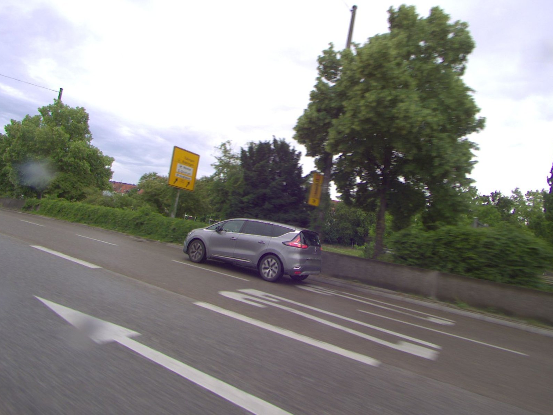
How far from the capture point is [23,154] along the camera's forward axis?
28073mm

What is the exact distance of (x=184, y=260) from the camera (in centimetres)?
1112

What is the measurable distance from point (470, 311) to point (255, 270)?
21.4 feet

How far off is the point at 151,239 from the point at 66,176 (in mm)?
16046

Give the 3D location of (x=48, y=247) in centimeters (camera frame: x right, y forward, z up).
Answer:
(-593, 903, -101)

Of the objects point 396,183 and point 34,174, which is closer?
point 396,183

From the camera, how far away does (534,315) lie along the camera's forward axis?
8757mm

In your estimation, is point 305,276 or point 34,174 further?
point 34,174

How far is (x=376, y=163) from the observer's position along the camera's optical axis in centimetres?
1513

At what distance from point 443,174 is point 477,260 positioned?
3258 millimetres

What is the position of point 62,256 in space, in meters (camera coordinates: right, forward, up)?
(-4.98, 8.06, -1.10)

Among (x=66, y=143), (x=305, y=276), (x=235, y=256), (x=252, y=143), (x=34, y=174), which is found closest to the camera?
(x=305, y=276)

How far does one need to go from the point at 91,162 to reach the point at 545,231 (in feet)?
151

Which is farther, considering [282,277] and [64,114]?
[64,114]

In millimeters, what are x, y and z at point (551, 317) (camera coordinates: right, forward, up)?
(7144, 8620, -2763)

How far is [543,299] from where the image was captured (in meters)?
8.80

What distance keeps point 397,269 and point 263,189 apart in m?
6.94

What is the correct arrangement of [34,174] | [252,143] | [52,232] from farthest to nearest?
[34,174] > [252,143] > [52,232]

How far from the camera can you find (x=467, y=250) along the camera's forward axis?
10303mm

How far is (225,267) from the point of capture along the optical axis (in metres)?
11.2

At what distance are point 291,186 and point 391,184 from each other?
4446 mm

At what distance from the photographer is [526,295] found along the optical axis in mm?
8976

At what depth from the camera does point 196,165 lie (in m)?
18.9
